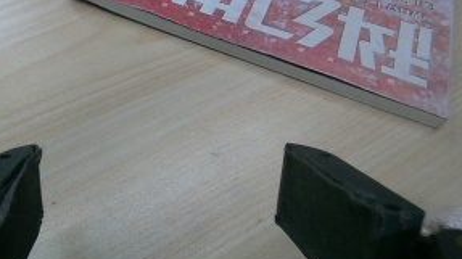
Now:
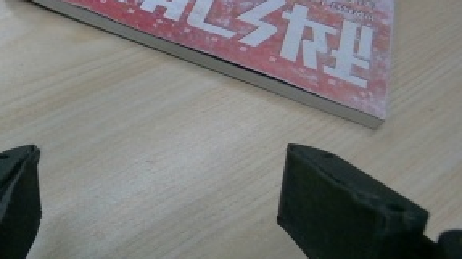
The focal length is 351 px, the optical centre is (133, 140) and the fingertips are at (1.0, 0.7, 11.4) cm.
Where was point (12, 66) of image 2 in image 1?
[80, 65]
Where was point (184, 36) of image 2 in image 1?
[243, 37]
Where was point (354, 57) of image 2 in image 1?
[413, 57]
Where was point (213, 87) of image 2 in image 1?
[271, 86]
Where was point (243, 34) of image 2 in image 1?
[300, 36]
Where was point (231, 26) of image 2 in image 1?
[288, 28]
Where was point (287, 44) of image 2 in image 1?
[344, 45]
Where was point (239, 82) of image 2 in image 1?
[297, 82]
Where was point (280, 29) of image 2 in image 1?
[337, 31]
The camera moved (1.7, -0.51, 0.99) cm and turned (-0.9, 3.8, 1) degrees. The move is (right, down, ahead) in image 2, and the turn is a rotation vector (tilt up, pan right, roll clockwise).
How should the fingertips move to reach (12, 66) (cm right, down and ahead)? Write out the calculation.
Same point in image 1: (80, 65)
Lens distortion: small
Corrected for the turn = (80, 65) rotated by (0.9, -3.8, -1) degrees = (54, 59)
Shift in x = 54 − 12 = 42 px
Pixels from centre = 54 − 133 = -79 px
Depth = (focal length × move right − pixels from centre × move ahead) / shift = (351 × 1.7 − (-79) × 0.99) / 42 = (596.7 − (-78.21)) / 42 = 674.91 / 42 = 16.1 cm
Right of the camera = (x − centre x) × depth / focal length = (12 − 133) × 16.1 / 351 = -5.6 cm
Down from the camera = (y − centre y) × depth / focal length = (66 − 140) × 16.1 / 351 = -3.4 cm
Offset = (right, down, depth) − fingertips = (-5.6, -3.4, 16.1) − (1.0, 0.7, 11.4) = (-6.6, -4.1, 4.7) cm
Would closing now pinch that exact spot? no
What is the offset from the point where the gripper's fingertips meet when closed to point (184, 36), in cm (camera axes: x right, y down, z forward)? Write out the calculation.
Same point in image 1: (243, 37)
Lens distortion: small
Corrected for the turn = (243, 37) rotated by (0.9, -3.8, -1) degrees = (217, 31)
Shift in x = 217 − 184 = 33 px
Pixels from centre = 217 − 133 = 84 px
Depth = (focal length × move right − pixels from centre × move ahead) / shift = (351 × 1.7 − 84 × 0.99) / 33 = (596.7 − 83.16) / 33 = 513.54 / 33 = 15.6 cm
Right of the camera = (x − centre x) × depth / focal length = (184 − 133) × 15.6 / 351 = 2.3 cm
Down from the camera = (y − centre y) × depth / focal length = (36 − 140) × 15.6 / 351 = -4.6 cm
Offset = (right, down, depth) − fingertips = (2.3, -4.6, 15.6) − (1.0, 0.7, 11.4) = (1.3, -5.3, 4.2) cm
Would closing now pinch that exact spot? no
